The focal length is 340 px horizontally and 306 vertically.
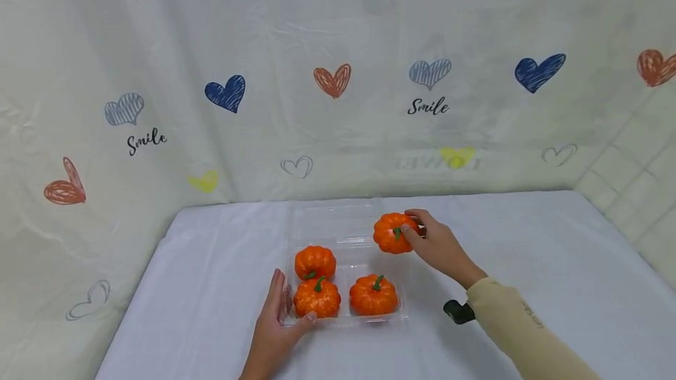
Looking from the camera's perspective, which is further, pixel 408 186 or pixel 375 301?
pixel 408 186

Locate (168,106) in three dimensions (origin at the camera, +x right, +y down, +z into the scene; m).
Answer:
(-0.330, -0.181, 0.631)

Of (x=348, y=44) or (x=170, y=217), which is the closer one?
(x=348, y=44)

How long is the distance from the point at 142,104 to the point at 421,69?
54.0cm

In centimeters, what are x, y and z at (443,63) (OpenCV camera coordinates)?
(20.7, -27.4, 64.3)

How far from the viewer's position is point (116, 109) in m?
0.574

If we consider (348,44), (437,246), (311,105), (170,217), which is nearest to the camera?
(437,246)

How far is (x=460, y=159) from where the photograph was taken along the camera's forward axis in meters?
0.825

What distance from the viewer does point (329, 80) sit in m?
0.656

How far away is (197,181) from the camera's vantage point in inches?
30.86

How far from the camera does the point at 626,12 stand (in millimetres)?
565

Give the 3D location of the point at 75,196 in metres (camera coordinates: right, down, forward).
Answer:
(-0.380, 0.010, 0.476)

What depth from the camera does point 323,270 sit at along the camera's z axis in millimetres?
636

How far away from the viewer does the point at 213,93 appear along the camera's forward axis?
642mm

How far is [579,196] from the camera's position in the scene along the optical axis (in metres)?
0.838

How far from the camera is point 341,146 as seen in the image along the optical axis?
79.7 cm

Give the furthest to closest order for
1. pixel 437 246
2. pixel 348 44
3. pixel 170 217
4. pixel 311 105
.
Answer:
pixel 170 217, pixel 311 105, pixel 348 44, pixel 437 246

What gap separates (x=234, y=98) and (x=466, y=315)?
58.8 cm

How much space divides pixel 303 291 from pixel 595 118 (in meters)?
0.716

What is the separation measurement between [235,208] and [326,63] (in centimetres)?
45.7

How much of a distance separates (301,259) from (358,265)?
12.5 centimetres

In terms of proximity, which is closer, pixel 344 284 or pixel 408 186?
pixel 344 284

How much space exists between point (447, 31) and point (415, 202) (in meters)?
0.433
